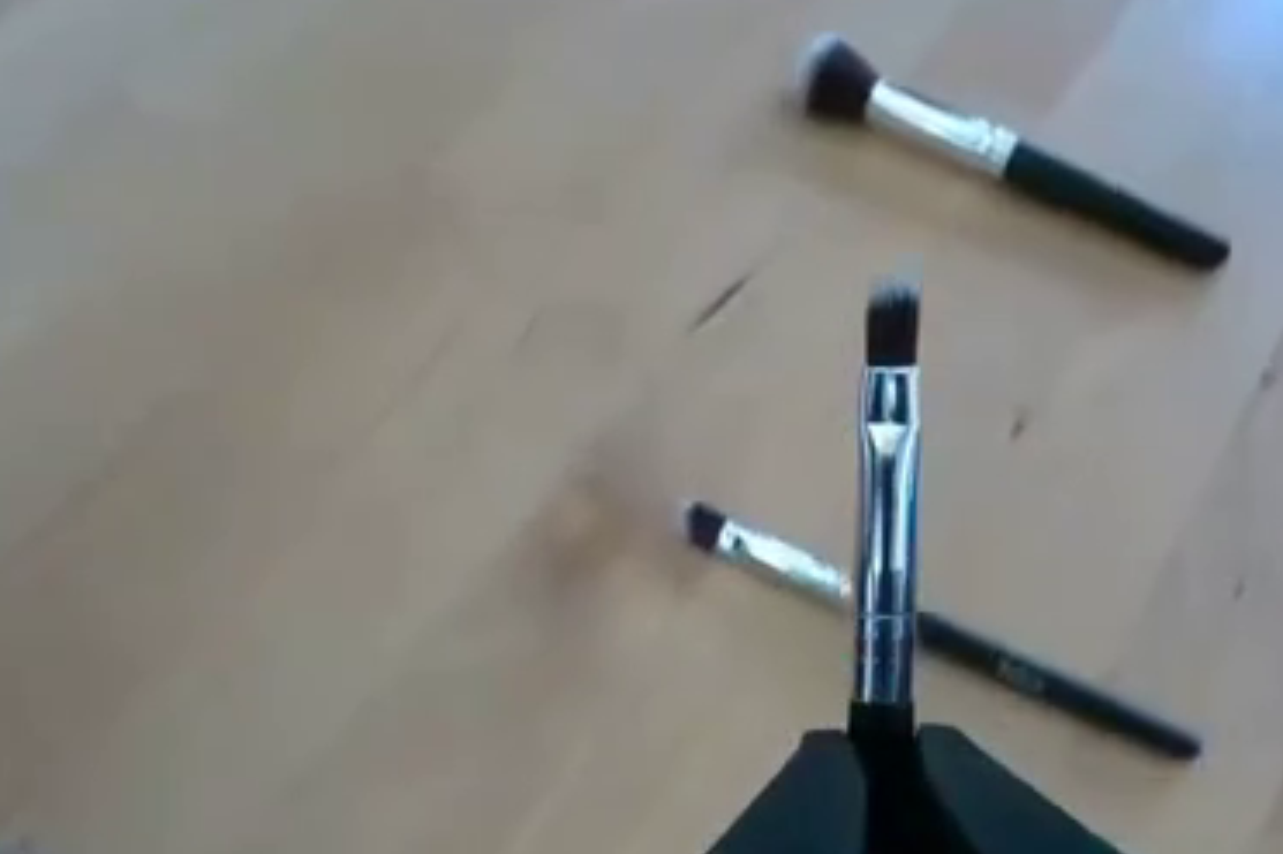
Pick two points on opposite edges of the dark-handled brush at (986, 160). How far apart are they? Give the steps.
Physical size ~ 13.1 cm
Opposite edges: (801, 62), (1192, 269)
Size in the image = sqrt((1192 - 801)**2 + (269 - 62)**2) = 442 px
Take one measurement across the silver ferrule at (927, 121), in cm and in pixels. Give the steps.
Physical size ~ 4.6 cm
Opposite edges: (869, 96), (1009, 156)
Size in the image = sqrt((1009 - 869)**2 + (156 - 96)**2) = 152 px
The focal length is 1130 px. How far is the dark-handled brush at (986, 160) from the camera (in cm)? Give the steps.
Depth = focal length * physical size / size in the image = 1130 * 13.1 / 442 = 33.5 cm
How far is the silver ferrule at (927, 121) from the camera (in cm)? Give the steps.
Depth = focal length * physical size / size in the image = 1130 * 4.6 / 152 = 34.2 cm
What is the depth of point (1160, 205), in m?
0.338
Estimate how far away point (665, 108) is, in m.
0.336
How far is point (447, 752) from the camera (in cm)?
24.0
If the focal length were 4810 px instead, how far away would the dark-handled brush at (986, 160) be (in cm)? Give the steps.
Depth = focal length * physical size / size in the image = 4810 * 13.1 / 442 = 142.6 cm
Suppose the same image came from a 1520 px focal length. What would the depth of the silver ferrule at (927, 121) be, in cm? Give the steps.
Depth = focal length * physical size / size in the image = 1520 * 4.6 / 152 = 46.0 cm
